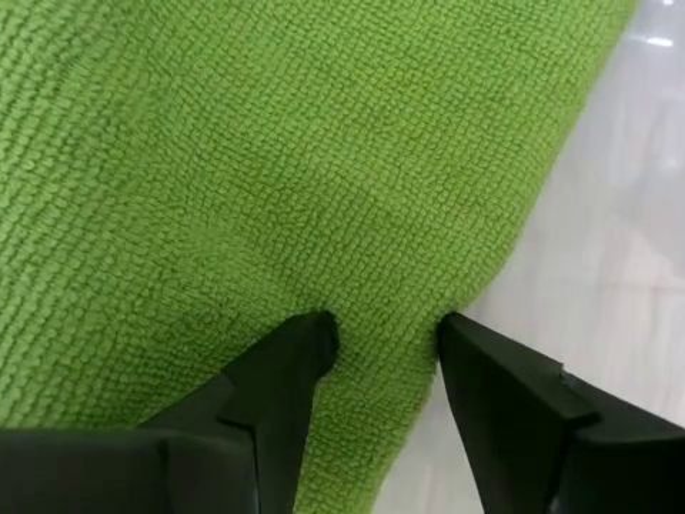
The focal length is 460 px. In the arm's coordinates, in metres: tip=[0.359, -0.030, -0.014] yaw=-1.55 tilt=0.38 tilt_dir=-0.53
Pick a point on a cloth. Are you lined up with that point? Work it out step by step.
Cloth: pixel (384, 336)
Going straight down, the gripper lands at: (373, 340)
Offset right in the image ≈ 0.002 m
Offset up in the image ≈ 0.001 m
Image right, in the arm's axes = (cos(yaw), sin(yaw)) = (cos(-1.55), sin(-1.55)) = (0.021, -1.000)
Image up, in the arm's axes = (-sin(yaw), cos(yaw)) = (1.000, 0.021)
Move = offset right × image right + offset up × image up = 0.002 × (0.021, -1.000) + 0.001 × (1.000, 0.021) = (0.001, -0.002) m
New position = tip + move = (0.359, -0.030) + (0.001, -0.002) = (0.360, -0.032) m
Distance to move = √(0.001² + (-0.002)²) = 0.002 m
Lined up (within 0.02 m)? 0.002 < 0.02, so yes
